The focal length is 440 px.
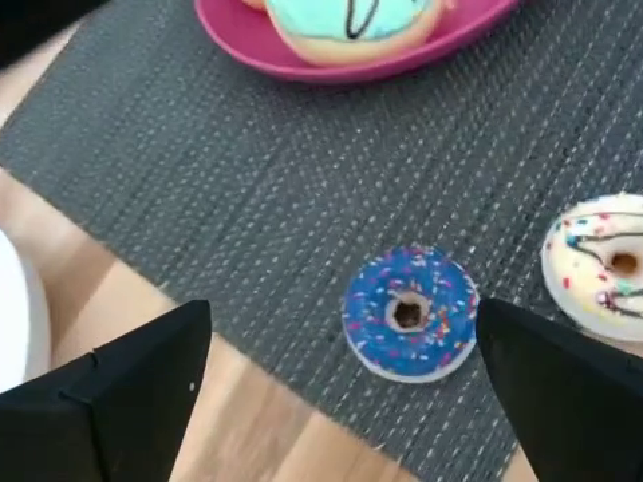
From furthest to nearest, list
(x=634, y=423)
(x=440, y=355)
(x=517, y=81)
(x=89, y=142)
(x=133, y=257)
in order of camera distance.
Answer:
(x=89, y=142), (x=133, y=257), (x=517, y=81), (x=440, y=355), (x=634, y=423)

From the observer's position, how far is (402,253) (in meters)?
0.164

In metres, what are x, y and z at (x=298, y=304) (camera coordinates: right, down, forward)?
(-0.010, 0.027, 0.185)

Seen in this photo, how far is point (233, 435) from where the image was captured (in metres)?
0.173

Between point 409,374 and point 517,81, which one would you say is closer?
point 409,374

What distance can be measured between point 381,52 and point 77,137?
194mm

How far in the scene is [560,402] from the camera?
7.7cm

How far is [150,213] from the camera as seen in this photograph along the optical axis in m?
0.225

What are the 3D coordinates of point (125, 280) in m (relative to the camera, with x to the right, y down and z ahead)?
(-0.099, 0.020, 0.215)

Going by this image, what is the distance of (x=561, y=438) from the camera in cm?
7.7

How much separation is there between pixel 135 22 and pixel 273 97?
135mm

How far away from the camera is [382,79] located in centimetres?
21.3

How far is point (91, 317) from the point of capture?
214 millimetres

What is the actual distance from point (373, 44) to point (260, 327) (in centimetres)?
12.8

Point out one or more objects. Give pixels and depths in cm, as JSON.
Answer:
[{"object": "tiny blue donut", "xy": [410, 311], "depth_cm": 16.1}, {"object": "tiny cream donut", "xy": [628, 265], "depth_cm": 14.4}]

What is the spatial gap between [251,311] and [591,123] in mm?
160

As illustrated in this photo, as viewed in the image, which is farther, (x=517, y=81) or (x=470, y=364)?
(x=517, y=81)

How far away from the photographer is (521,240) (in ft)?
0.551
